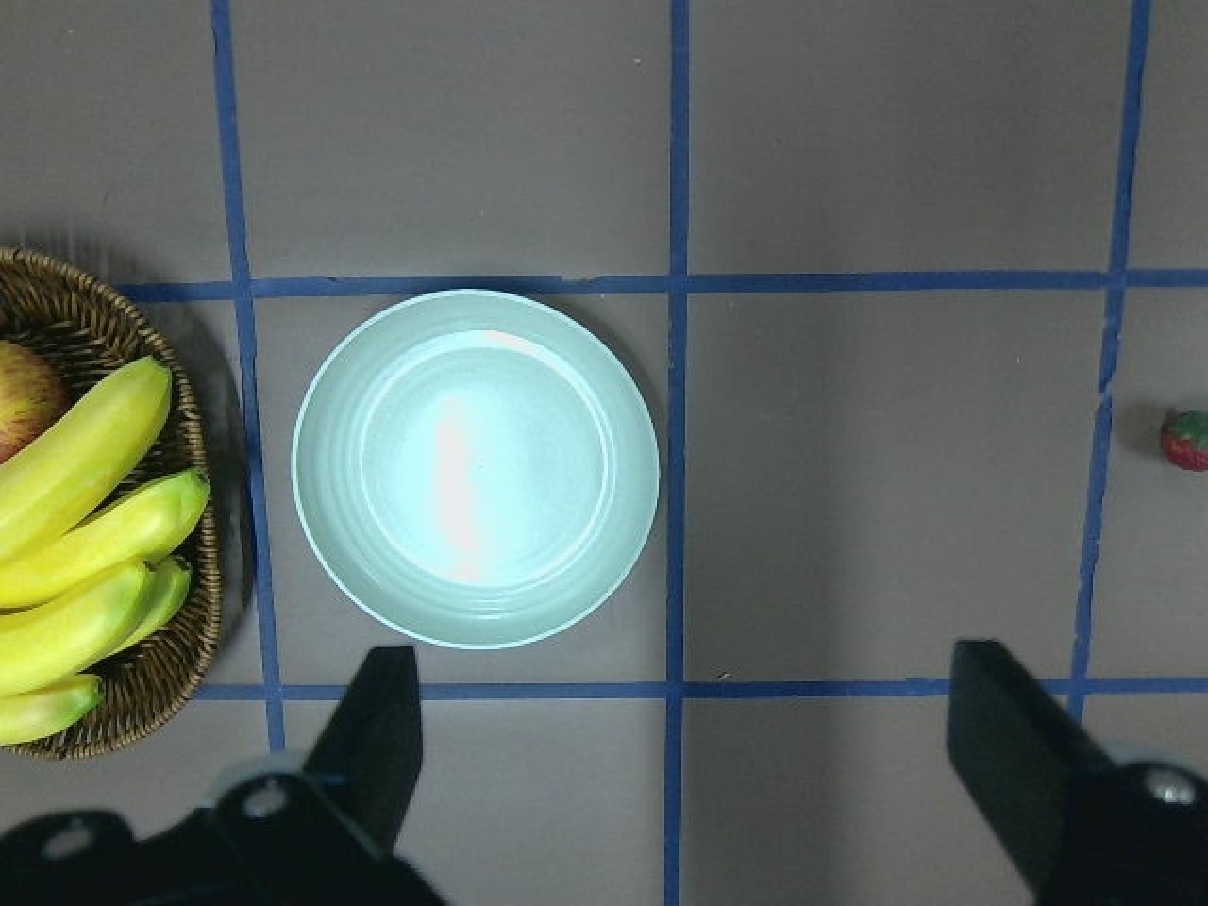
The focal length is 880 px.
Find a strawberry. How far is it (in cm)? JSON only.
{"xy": [1176, 433], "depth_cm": 47.7}
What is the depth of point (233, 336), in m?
0.49
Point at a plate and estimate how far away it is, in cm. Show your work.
Location: (476, 457)
Edge pixels: (291, 469), (657, 469)
Size in pixels = 657 - 291 = 366 px
Real size ≈ 19.8 cm
Depth = focal length * real size / size in pixels = 880 * 19.8 / 366 = 47.6 cm
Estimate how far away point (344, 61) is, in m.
0.46
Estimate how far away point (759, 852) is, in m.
0.55
